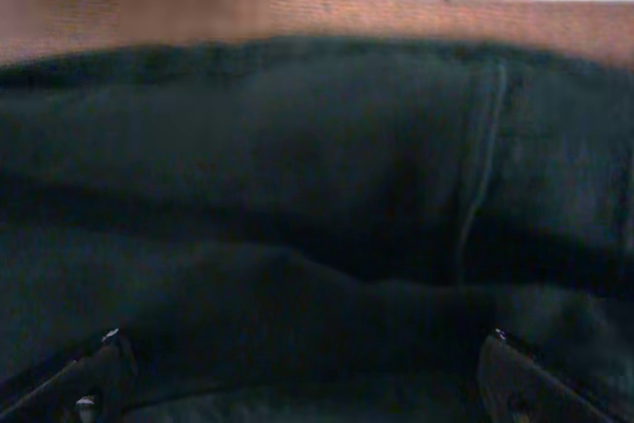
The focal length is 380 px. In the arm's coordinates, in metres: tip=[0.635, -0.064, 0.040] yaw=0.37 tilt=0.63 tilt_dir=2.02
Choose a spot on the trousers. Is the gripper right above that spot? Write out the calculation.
Trousers: pixel (283, 176)
Where the gripper would land: (308, 336)
Gap right in the image ≈ -0.009 m
Gap up in the image ≈ 0.053 m
Image right, in the arm's axes = (cos(yaw), sin(yaw)) = (cos(0.37), sin(0.37)) = (0.932, 0.362)
Image up, in the arm's axes = (-sin(yaw), cos(yaw)) = (-0.362, 0.932)
Move = gap right × image right + gap up × image up = -0.009 × (0.932, 0.362) + 0.053 × (-0.362, 0.932) = (-0.028, 0.046) m
Target = tip + move = (0.635, -0.064) + (-0.028, 0.046) = (0.607, -0.018) m
Distance to move = √((-0.028)² + 0.046²) = 0.054 m
Lined up (within 0.02 m)? 0.054 ≥ 0.02, so no
